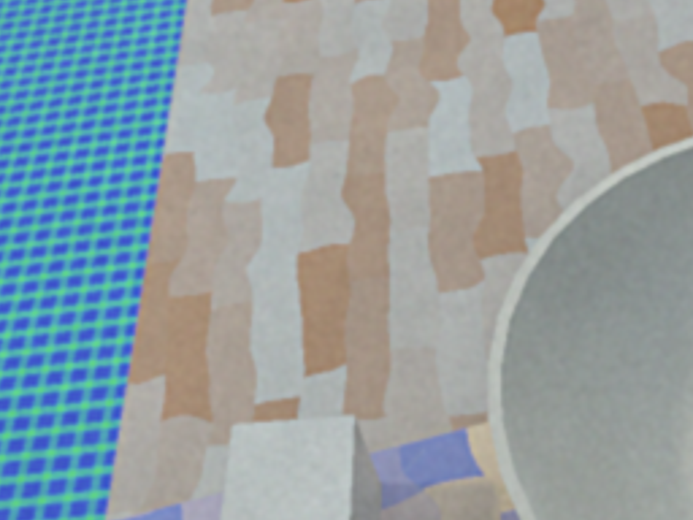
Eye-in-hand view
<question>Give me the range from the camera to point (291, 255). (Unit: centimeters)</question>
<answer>33</answer>
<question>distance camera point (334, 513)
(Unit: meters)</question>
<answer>0.22</answer>
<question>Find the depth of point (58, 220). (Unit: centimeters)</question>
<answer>169</answer>
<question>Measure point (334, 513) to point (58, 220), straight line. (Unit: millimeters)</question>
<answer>1546</answer>
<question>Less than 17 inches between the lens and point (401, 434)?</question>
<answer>yes</answer>
